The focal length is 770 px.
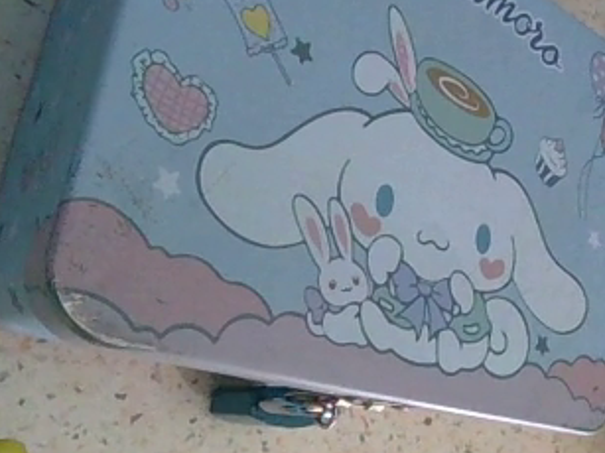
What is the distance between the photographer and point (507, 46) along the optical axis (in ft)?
0.711

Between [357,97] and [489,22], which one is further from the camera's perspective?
[489,22]

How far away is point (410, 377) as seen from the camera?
0.604 ft

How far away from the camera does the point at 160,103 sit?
0.513 feet

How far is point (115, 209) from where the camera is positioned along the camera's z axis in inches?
5.87

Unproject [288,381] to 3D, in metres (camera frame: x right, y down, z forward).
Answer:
(-0.003, 0.033, 0.166)

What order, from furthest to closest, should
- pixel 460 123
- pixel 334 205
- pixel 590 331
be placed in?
pixel 590 331 > pixel 460 123 > pixel 334 205

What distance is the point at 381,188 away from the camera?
0.608 feet

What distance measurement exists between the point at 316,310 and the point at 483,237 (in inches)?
2.27

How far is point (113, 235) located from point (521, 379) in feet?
0.387

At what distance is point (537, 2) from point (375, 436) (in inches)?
6.11

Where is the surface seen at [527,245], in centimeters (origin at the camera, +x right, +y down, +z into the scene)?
(6.4, 0.5, 21.2)

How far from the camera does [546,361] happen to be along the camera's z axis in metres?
0.212

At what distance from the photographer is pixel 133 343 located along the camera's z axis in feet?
0.486

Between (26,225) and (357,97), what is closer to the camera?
(26,225)

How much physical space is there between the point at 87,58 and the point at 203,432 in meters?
0.121

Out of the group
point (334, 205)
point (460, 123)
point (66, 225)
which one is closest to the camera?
point (66, 225)

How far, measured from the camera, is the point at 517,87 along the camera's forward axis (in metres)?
0.217

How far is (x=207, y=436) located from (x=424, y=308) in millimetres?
85

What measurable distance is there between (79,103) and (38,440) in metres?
0.099

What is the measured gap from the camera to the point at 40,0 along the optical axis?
222mm

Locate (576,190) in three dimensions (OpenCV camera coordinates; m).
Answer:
(0.084, -0.011, 0.228)

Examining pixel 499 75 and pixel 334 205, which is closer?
pixel 334 205
